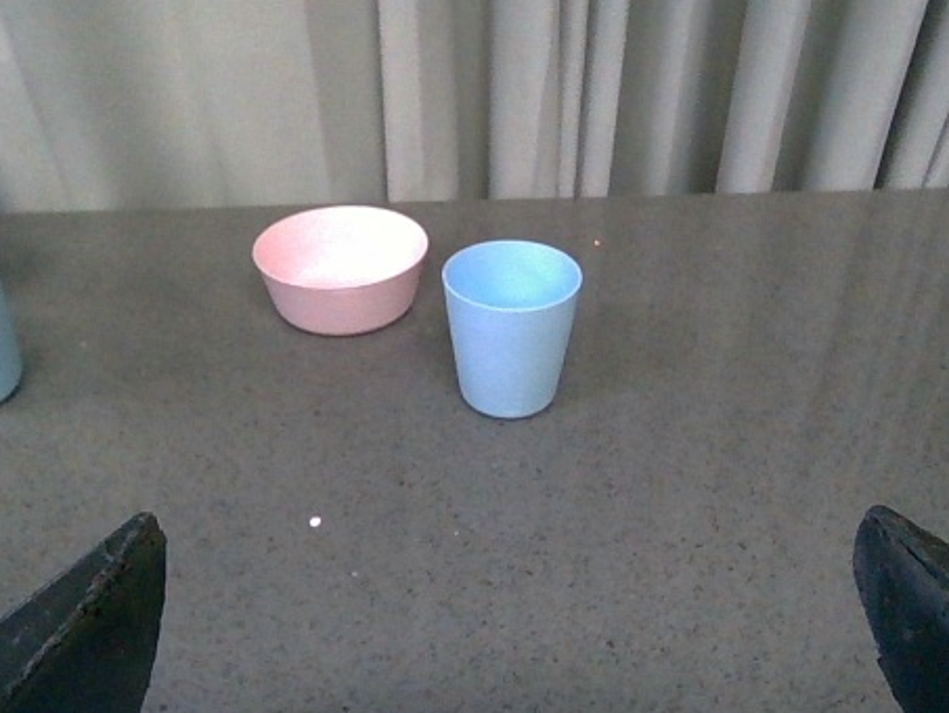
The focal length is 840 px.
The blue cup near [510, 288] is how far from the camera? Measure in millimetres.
507 millimetres or so.
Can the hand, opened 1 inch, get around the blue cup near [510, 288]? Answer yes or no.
No
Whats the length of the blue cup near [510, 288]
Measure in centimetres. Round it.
Roughly 10 centimetres at its longest.
